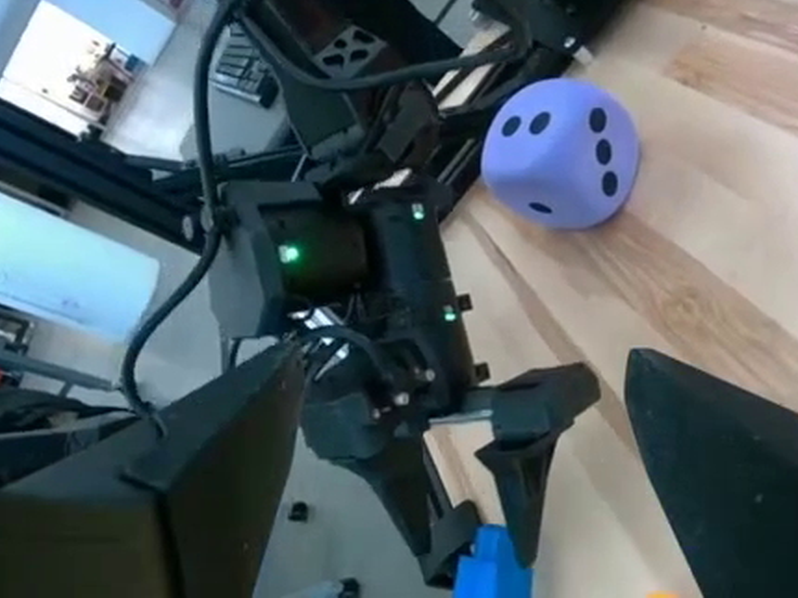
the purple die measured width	107 millimetres.
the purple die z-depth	385 millimetres.
